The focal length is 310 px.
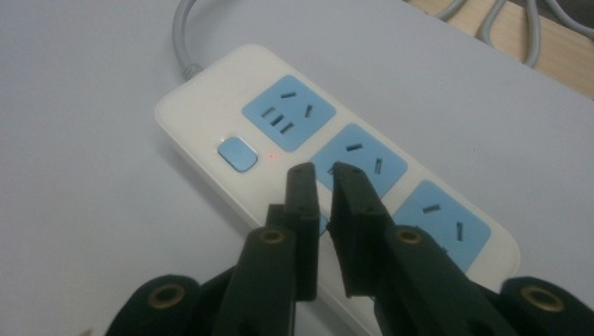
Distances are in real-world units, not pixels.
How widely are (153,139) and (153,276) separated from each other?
7.5cm

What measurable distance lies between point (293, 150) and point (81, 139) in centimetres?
12.4

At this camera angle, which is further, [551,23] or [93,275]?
[551,23]

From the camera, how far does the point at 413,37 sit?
0.712ft

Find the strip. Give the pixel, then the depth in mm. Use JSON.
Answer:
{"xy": [210, 111], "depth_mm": 147}

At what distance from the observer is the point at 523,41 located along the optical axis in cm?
24.8

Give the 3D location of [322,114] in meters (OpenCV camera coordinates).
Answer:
(0.013, -0.026, 0.147)

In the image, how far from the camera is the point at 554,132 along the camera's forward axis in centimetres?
18.5

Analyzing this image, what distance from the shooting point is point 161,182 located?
0.528ft

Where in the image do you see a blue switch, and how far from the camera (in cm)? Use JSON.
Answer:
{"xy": [236, 153], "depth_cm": 13.7}

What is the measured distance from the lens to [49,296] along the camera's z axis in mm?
136

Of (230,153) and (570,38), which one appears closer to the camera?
(230,153)

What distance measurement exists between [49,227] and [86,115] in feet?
0.220

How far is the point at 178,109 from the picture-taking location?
147 millimetres

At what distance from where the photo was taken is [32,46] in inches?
7.86

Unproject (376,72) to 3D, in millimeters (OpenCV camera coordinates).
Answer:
(53, -63, 201)

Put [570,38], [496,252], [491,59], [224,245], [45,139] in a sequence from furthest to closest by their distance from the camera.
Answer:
[570,38] → [491,59] → [45,139] → [224,245] → [496,252]

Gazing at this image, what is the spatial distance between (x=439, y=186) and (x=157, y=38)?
0.200 m

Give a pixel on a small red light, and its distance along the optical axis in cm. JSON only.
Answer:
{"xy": [271, 156], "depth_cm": 13.7}

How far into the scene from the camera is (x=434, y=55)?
210mm
